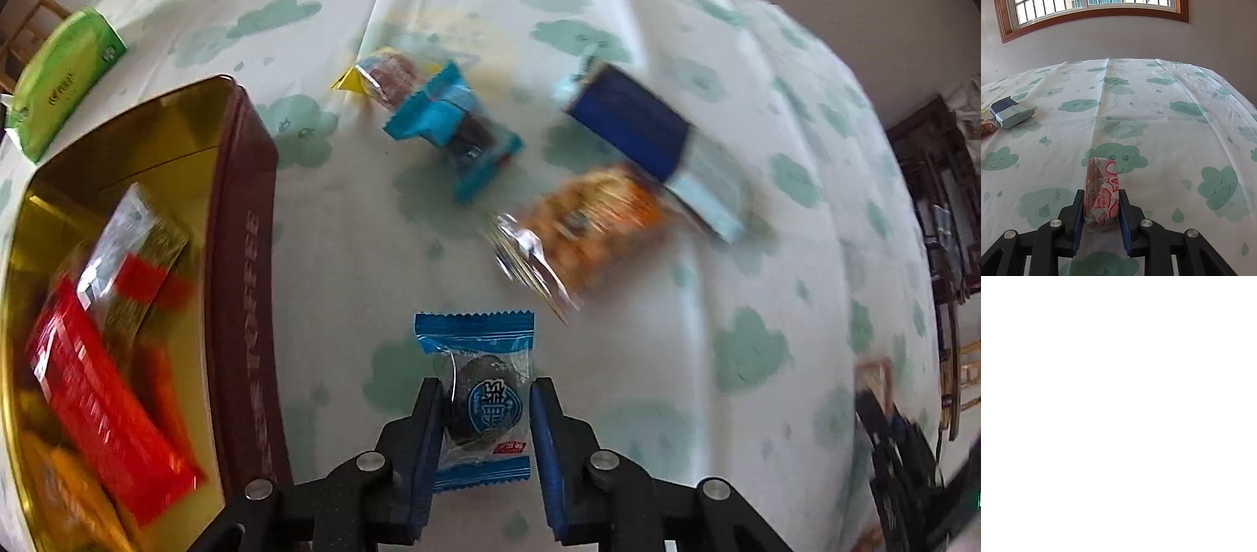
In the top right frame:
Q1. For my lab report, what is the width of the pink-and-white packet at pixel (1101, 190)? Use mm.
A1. 23 mm

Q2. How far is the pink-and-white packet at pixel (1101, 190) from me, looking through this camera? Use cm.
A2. 10.1 cm

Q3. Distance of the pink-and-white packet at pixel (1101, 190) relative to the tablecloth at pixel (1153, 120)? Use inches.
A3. 5.5 in

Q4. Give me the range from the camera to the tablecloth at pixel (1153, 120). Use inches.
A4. 7.9 in

